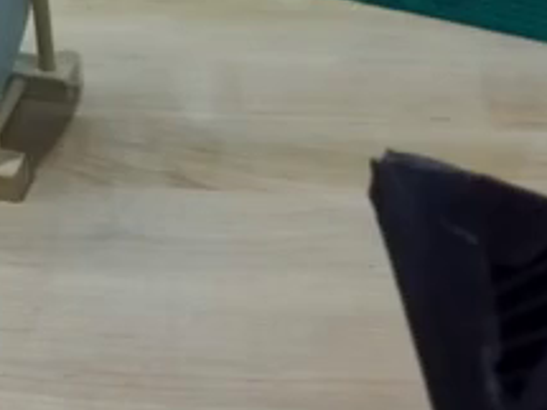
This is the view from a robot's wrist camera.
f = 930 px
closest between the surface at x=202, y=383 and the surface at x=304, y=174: the surface at x=202, y=383
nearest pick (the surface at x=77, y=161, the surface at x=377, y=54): the surface at x=77, y=161
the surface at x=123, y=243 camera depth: 38 centimeters
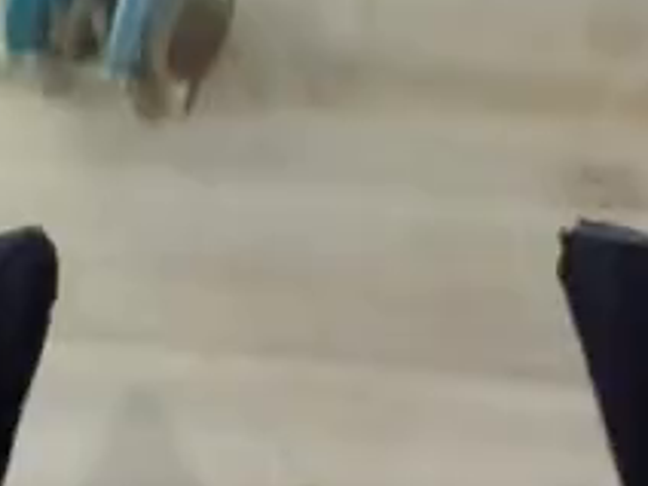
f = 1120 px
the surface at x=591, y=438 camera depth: 52 centimeters
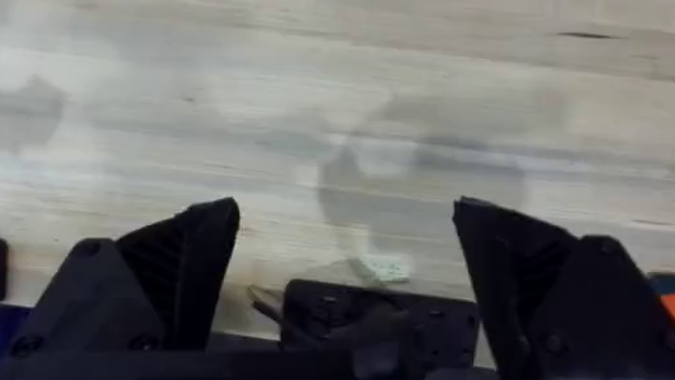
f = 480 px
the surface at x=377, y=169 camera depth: 47 centimeters
